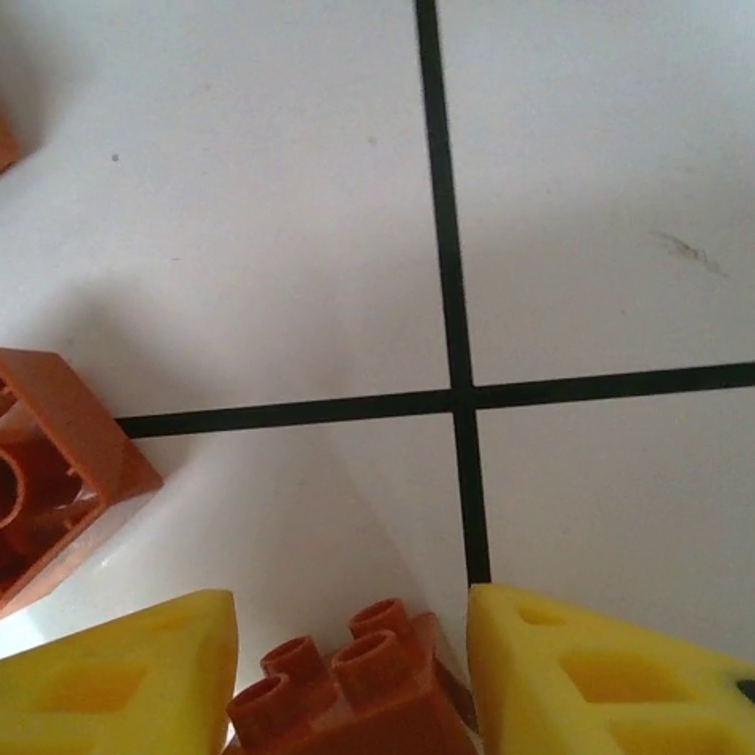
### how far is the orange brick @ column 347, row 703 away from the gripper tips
0.013 metres

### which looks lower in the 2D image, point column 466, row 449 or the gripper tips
the gripper tips

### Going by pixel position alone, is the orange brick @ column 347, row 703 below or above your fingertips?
below

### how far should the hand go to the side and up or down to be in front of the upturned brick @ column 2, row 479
0.059 metres to the left, then 0.011 metres up

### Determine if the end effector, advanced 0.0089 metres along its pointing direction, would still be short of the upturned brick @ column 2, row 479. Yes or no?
yes

